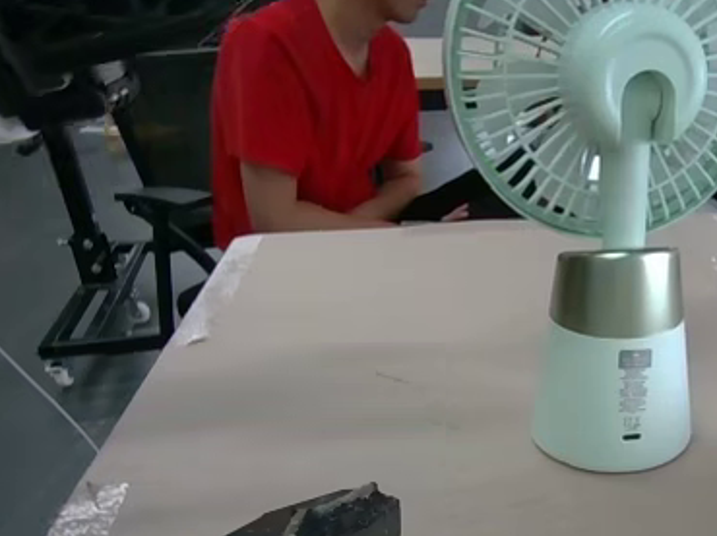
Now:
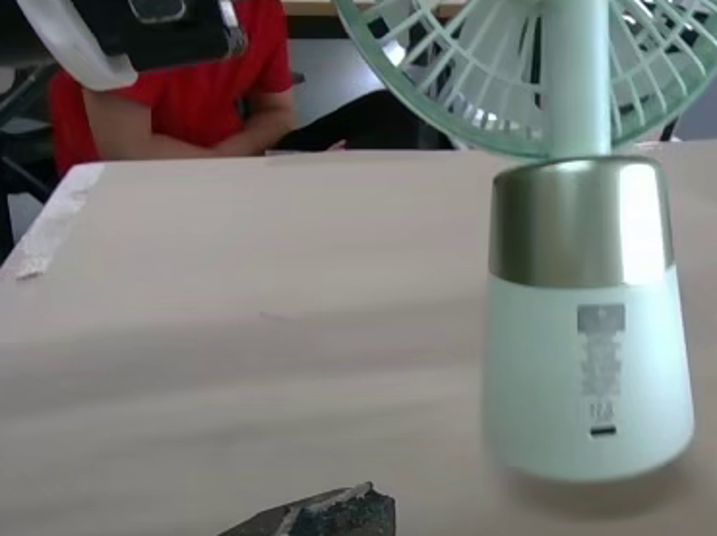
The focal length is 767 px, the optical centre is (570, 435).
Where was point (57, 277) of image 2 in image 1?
[222, 335]
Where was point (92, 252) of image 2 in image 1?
[250, 317]
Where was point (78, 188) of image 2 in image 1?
[239, 259]
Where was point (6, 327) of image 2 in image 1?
[179, 387]
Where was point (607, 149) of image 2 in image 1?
moved
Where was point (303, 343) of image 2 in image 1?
[436, 407]
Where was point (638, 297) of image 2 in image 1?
moved
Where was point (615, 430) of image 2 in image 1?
moved
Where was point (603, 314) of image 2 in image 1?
moved
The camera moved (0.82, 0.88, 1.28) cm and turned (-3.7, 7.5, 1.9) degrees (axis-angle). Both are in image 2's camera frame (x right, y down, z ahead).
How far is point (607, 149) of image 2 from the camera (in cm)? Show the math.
In image 1: it moved, so can't triangulate
Estimated depth ≈ 23.3 cm
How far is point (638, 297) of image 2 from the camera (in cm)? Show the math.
In image 1: it moved, so can't triangulate
Estimated depth ≈ 23.9 cm
